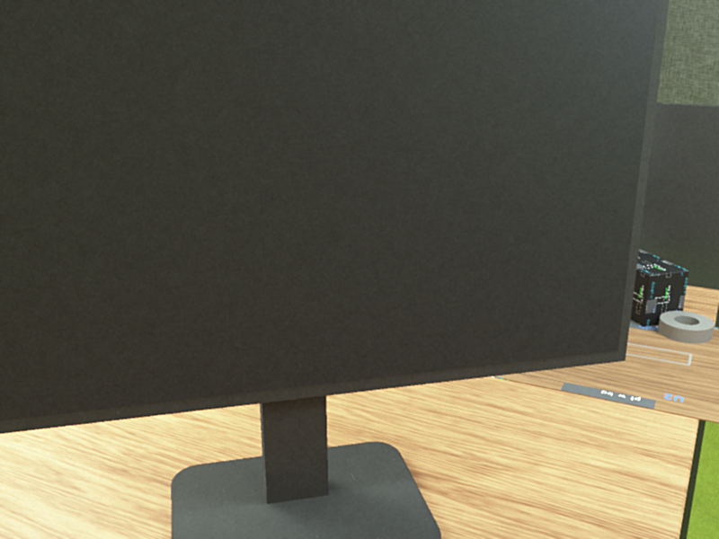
I'd like to know the distance between the surface at 3,193 and the surface at 524,345. Reply in plain English. Measured point to point, the surface at 3,193 and the surface at 524,345 are 43.3 cm apart.
is the surface at 3,193 nearer to camera compared to the surface at 662,327
Write 1 for yes and 0 for no. 1
Which of the surface at 176,217 and the surface at 524,345 is at the greater distance from the camera? Reply in plain English. Of the surface at 176,217 and the surface at 524,345, the camera is farther from the surface at 524,345.
Which of these is closer to the viewer: the surface at 258,267 or the surface at 655,156? Reply in plain English. Between the surface at 258,267 and the surface at 655,156, the lens is nearest to the surface at 258,267.
What depth does the camera see the surface at 397,9 at? Reply in plain English. The z-distance from the camera to the surface at 397,9 is 54.9 cm.
